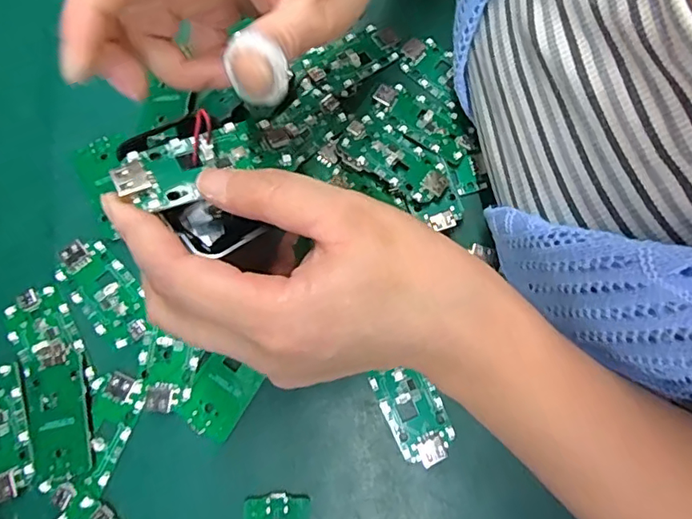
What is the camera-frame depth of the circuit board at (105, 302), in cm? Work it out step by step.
Edge pixels: (66, 247), (149, 346)
Actual span across the line of sight ≈ 7.0 cm
Span in pixels = √((149 - 66)² + (346 - 247)²) = 129 px
Focal length ≈ 530 px
Distance = focal length · actual span / span in pixels = 530 · 7.0 / 129 = 28.8 cm
